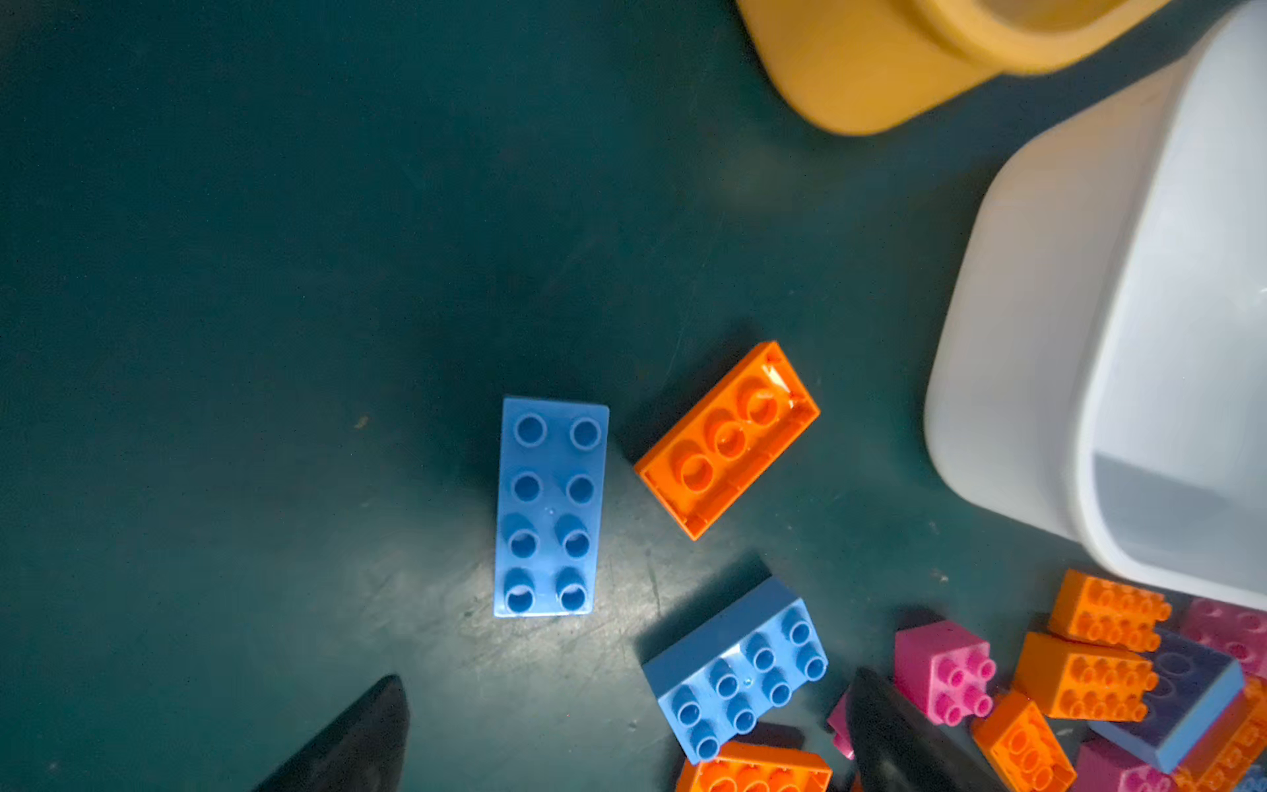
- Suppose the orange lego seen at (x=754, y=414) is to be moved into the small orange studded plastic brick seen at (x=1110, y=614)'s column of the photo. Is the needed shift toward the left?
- No
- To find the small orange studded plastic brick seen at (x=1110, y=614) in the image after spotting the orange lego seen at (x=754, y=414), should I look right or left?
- Right
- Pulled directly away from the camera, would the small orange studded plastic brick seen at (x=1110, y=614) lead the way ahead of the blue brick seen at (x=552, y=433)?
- Yes
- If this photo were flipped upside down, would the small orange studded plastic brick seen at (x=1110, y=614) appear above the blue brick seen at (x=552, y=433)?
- Yes
